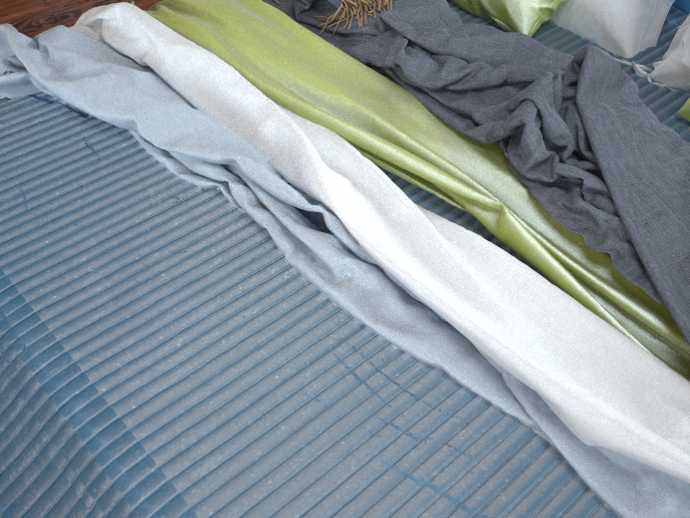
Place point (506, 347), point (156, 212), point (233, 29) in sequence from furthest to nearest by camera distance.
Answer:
point (233, 29) > point (156, 212) > point (506, 347)

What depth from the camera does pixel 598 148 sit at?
161 centimetres

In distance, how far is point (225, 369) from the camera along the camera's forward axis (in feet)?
4.67

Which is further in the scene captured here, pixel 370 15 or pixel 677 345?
pixel 370 15

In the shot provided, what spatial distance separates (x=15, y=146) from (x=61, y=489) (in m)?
0.77

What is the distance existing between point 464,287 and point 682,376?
0.37 meters

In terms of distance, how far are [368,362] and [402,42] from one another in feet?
2.66

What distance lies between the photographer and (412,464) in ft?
4.33

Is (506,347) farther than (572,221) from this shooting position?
No

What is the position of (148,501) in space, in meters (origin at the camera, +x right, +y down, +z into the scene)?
(-0.27, 0.33, 1.27)

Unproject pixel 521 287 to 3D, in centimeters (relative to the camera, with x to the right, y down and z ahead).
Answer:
(30, 5, 151)

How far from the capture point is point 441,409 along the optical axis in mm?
1387

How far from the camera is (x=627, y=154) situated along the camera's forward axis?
1632 millimetres

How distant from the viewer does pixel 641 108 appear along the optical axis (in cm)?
176

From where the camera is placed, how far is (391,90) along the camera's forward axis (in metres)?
1.87

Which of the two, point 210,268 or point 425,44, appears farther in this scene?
point 425,44

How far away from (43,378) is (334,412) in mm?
457

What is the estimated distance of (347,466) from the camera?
131cm

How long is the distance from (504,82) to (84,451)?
1070mm

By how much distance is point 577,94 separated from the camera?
1.69 m

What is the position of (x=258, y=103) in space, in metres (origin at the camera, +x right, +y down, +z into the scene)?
(-0.18, -0.33, 1.82)

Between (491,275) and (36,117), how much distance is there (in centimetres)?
103

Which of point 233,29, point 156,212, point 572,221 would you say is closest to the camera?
point 572,221
